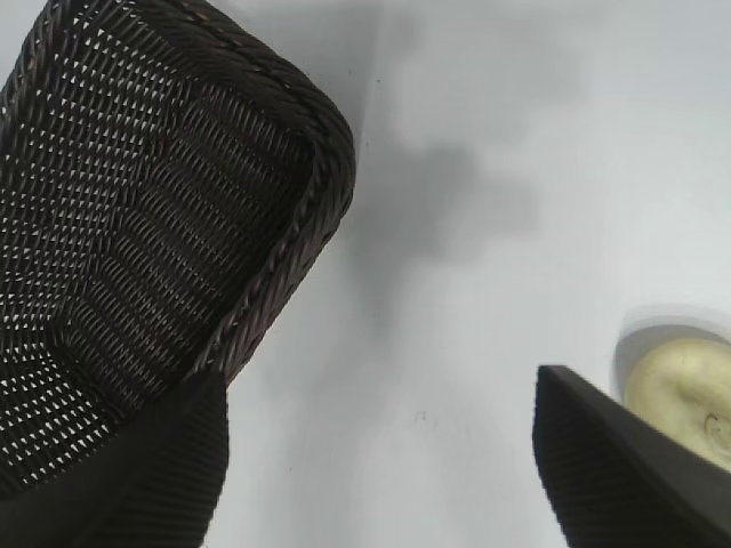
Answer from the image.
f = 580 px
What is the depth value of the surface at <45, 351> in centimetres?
36.2
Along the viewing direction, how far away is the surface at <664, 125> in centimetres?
28.3
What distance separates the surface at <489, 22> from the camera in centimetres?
31.9
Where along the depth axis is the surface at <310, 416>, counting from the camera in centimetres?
33.8
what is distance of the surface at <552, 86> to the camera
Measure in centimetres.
30.3
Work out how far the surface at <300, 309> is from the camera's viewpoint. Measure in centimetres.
34.5
